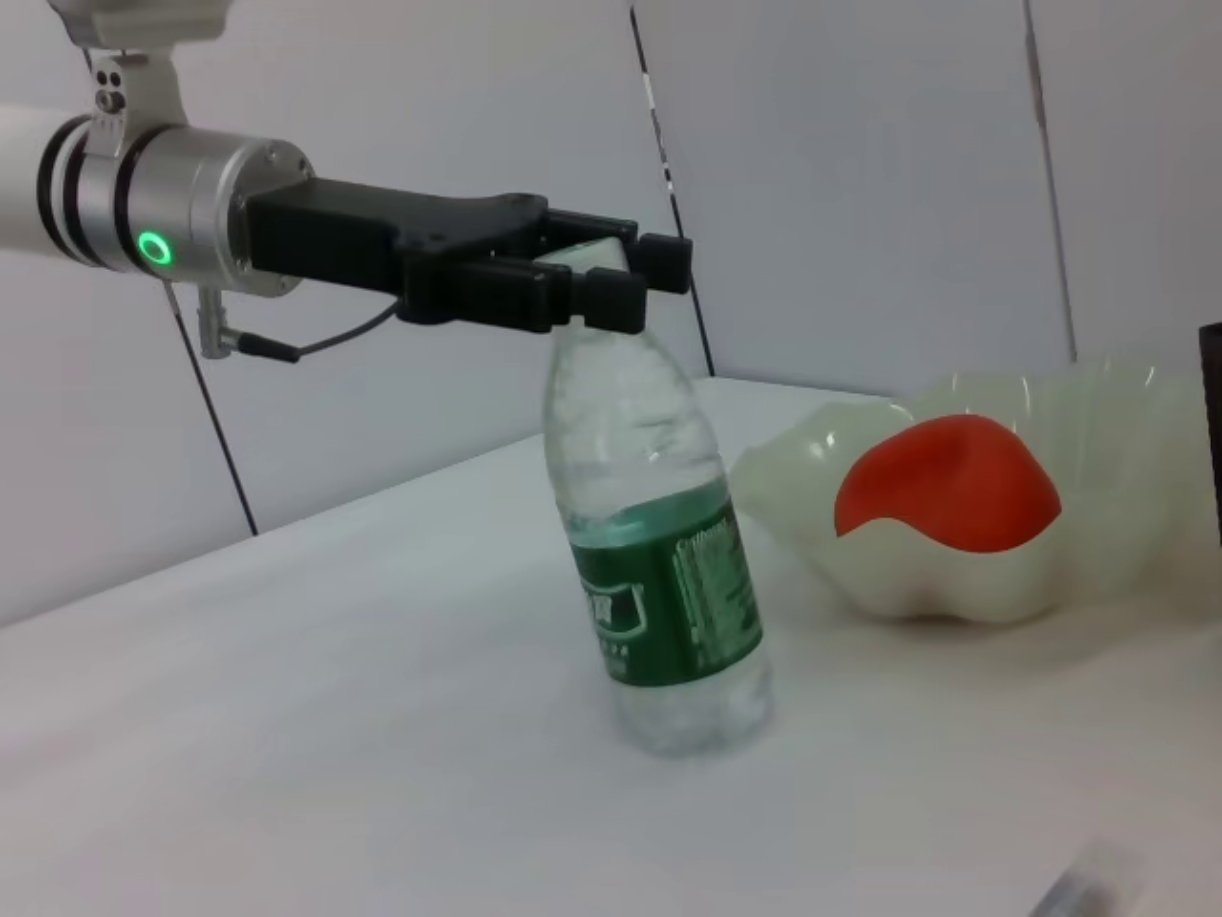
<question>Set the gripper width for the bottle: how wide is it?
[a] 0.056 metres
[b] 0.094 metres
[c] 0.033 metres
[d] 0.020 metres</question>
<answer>a</answer>
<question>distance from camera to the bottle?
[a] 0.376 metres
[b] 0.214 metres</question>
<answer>a</answer>
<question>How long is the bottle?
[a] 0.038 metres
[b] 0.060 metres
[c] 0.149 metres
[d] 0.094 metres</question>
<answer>c</answer>
